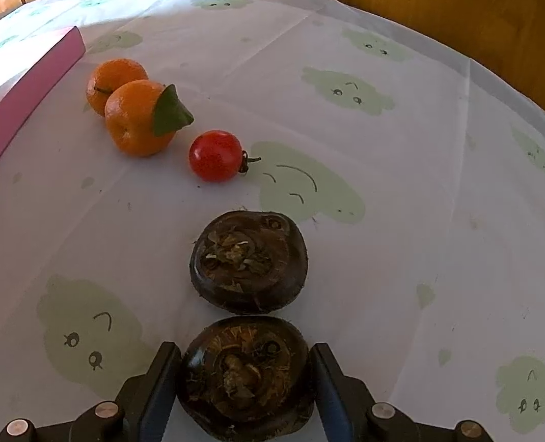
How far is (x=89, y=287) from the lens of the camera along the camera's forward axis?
12.2cm

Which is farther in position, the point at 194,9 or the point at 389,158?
the point at 194,9

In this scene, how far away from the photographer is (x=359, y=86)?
0.21 m

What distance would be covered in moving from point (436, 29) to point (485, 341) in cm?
34.5

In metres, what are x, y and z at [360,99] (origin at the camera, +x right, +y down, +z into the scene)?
(0.062, -0.086, 0.202)

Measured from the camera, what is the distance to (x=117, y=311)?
0.12 meters

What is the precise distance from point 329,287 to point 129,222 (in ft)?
0.32

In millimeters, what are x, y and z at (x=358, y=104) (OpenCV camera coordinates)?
(59, -81, 199)

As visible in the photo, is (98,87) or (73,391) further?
(98,87)

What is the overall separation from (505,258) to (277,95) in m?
0.17

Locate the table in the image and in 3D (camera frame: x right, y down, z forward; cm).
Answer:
(454, 165), at (12.1, -4.1, 18.1)

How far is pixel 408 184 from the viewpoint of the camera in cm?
16.8

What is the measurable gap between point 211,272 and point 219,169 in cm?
5.4

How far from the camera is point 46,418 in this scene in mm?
88

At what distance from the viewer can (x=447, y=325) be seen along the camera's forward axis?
0.13 metres

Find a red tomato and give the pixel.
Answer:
(216, 155)

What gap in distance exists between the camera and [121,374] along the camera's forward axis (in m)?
0.10

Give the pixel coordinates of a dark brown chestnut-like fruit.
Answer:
(245, 379)

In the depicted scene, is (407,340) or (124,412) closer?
(124,412)

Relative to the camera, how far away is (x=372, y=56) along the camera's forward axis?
23.7cm
